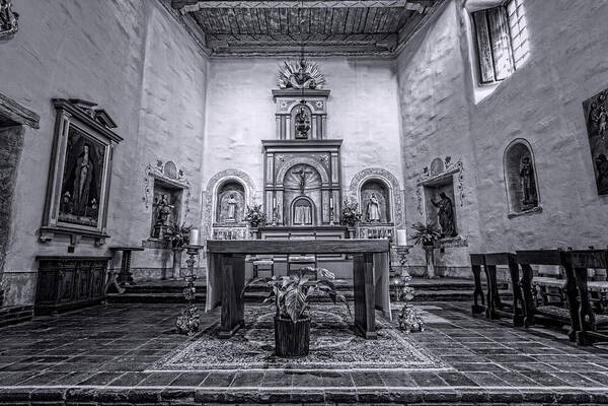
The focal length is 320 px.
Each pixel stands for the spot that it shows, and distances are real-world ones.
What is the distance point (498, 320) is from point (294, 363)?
313 centimetres

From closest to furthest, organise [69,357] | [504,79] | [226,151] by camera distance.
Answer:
[69,357] < [504,79] < [226,151]

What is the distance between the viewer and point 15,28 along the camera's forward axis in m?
4.28

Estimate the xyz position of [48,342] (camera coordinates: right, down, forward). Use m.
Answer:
(-2.52, 1.37, 3.19)

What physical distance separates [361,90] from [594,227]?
759 centimetres

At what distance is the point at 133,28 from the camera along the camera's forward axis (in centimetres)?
752

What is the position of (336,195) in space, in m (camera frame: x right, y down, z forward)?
(0.99, -0.23, 9.77)

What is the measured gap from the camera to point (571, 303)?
329cm

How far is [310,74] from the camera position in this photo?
35.4 feet

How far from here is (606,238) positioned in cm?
459

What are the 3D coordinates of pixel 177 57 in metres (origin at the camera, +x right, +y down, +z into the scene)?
(-3.57, -4.11, 9.16)

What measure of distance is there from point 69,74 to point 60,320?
392 cm

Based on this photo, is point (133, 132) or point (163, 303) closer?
point (163, 303)

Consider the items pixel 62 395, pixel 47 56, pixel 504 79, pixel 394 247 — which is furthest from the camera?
pixel 504 79

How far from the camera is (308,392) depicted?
2.01 metres

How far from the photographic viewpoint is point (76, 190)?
5461mm

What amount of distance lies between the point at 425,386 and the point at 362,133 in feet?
29.8

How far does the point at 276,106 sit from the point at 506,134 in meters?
6.68

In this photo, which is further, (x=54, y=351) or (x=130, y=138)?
(x=130, y=138)

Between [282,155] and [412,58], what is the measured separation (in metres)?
5.00

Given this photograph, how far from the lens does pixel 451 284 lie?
6590 mm

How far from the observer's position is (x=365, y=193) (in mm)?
10273
